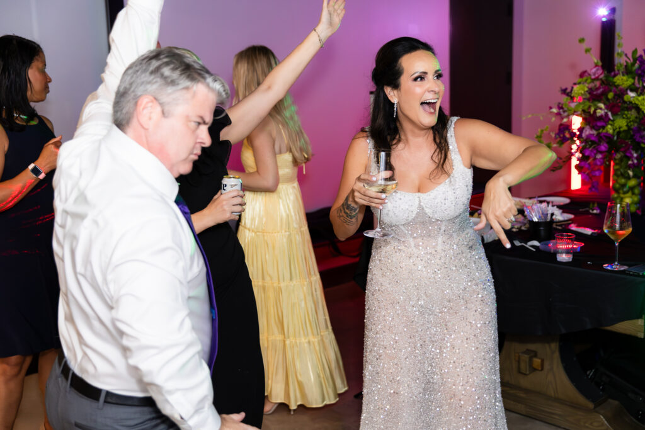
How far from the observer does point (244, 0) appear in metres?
4.71

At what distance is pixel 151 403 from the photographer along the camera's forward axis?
3.98ft

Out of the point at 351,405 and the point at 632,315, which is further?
the point at 351,405

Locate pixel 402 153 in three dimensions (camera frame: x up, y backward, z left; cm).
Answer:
(23, -231, -30)

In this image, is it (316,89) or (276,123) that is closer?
(276,123)

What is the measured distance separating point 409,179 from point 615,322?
1.06 metres

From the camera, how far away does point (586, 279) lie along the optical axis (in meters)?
2.55

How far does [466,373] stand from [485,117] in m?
5.47

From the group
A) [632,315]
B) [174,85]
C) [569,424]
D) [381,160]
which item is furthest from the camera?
[569,424]

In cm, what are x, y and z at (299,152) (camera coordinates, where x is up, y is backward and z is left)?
(34, -330, 12)

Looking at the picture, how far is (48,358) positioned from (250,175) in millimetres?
1280

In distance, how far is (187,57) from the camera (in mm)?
1168

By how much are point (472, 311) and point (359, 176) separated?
620mm

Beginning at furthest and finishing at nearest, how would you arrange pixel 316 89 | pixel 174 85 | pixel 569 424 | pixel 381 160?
pixel 316 89, pixel 569 424, pixel 381 160, pixel 174 85

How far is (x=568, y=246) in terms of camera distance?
270cm

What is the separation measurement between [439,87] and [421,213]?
1.48 feet

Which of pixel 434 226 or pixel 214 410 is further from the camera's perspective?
pixel 434 226

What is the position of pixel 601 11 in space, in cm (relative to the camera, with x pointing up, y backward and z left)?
(268, -810, -366)

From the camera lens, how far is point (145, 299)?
3.32ft

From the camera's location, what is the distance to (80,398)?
4.07 feet

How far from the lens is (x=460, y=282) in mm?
2158

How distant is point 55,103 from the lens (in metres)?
3.69

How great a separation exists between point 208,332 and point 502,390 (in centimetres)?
223
